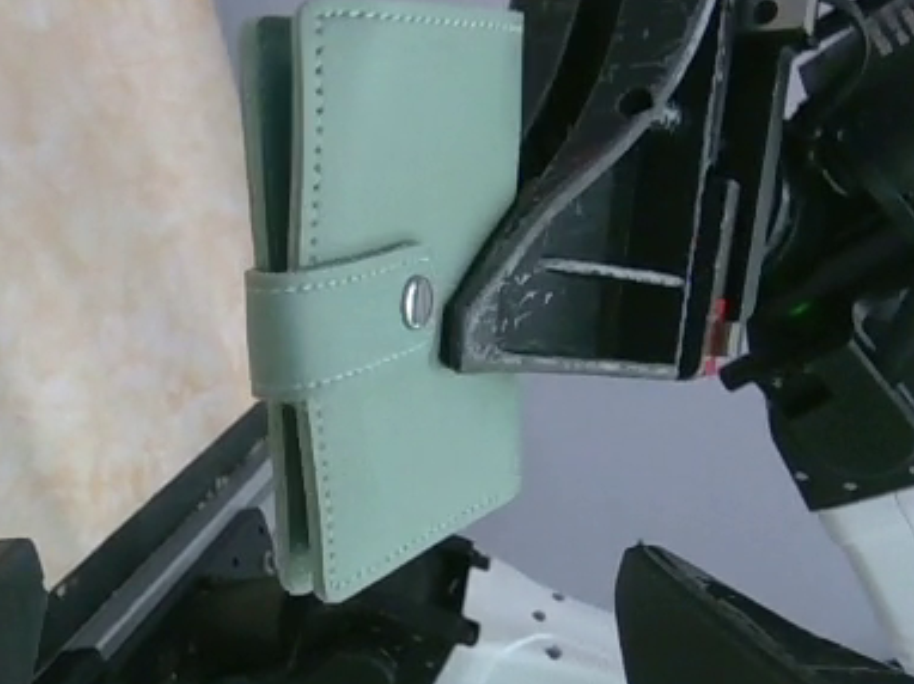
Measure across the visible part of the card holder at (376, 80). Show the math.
Actual span ~ 10.5 cm
Edge pixels: (381, 1), (381, 577)
Span in pixels = 577 - 1 = 576 px
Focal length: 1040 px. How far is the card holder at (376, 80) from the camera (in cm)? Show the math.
Depth = focal length * actual span / span in pixels = 1040 * 10.5 / 576 = 19.0 cm
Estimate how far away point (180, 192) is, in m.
0.610
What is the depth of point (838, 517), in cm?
37.1
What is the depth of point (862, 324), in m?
0.326
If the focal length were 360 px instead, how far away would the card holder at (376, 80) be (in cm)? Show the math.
Depth = focal length * actual span / span in pixels = 360 * 10.5 / 576 = 6.6 cm
